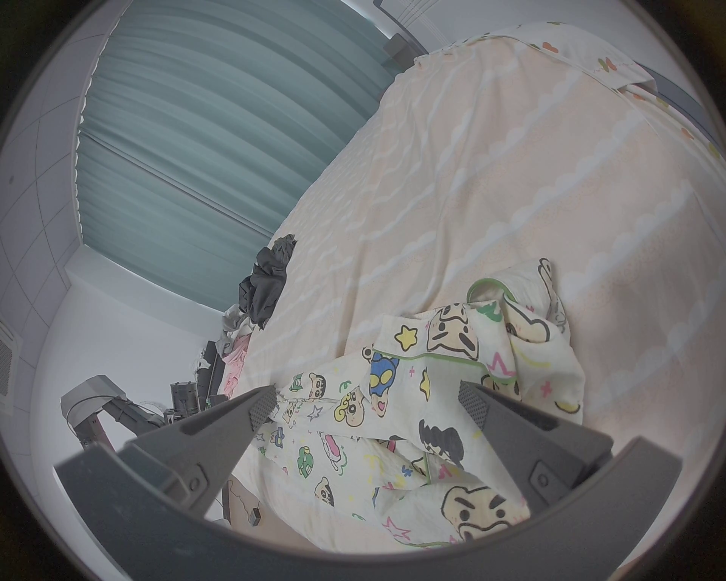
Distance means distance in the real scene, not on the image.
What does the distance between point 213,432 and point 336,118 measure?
155.1 centimetres

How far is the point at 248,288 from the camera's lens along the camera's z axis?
68.7 centimetres

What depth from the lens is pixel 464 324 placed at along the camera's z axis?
0.386ft

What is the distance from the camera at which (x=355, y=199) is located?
1.483 ft

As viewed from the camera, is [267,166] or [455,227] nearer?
[455,227]

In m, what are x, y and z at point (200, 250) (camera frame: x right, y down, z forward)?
(-1.668, -0.412, 1.632)

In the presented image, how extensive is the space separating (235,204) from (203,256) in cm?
77.4

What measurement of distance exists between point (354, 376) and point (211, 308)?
2.90 m

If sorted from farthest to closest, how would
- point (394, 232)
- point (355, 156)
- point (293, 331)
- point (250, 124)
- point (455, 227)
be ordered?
point (250, 124), point (355, 156), point (293, 331), point (394, 232), point (455, 227)

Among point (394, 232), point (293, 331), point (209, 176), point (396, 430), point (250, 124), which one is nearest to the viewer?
point (396, 430)

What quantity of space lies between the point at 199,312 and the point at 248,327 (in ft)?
7.13

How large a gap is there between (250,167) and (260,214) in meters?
0.42

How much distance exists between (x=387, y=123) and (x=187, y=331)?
114.21 inches

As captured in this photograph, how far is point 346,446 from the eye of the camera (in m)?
0.18

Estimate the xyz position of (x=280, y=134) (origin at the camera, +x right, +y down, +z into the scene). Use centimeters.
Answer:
(-56.0, -106.8, 105.0)

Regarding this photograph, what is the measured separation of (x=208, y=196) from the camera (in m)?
1.25

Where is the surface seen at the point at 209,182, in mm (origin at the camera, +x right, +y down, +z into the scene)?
(-1212, -860, 1173)

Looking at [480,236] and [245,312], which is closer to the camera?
[480,236]

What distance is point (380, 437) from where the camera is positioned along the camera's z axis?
0.15 metres

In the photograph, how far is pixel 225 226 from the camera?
1.50m

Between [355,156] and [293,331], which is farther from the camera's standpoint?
[355,156]

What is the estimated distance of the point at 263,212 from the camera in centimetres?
149.8

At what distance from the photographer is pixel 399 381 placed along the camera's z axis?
153 millimetres
